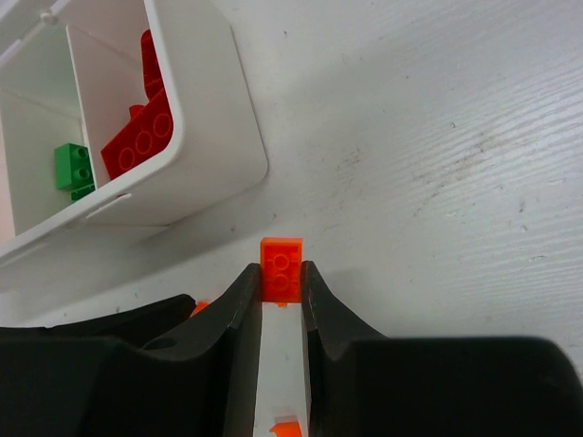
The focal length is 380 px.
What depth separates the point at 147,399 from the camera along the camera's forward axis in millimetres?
40

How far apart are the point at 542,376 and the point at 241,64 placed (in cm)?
25.7

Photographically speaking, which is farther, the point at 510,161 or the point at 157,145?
the point at 157,145

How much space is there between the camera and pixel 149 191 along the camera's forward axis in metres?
0.186

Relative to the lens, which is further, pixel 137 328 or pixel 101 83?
pixel 101 83

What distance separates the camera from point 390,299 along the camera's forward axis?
0.199 m

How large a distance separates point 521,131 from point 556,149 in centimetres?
1.7

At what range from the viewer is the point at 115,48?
0.846ft

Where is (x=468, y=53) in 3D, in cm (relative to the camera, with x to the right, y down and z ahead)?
(9.0, -8.4, 18.8)

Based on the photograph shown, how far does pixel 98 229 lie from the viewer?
0.221 metres

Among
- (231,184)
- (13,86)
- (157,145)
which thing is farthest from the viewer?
(13,86)

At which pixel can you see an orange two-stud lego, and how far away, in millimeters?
[281,266], 143 millimeters

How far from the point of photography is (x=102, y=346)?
1.34 inches

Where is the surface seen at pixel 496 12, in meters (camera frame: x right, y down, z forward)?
(0.101, -0.102, 0.183)

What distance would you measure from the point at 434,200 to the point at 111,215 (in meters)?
0.172

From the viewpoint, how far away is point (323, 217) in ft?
0.719

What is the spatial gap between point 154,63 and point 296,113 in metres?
0.090

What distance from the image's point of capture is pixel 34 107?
28.7 cm
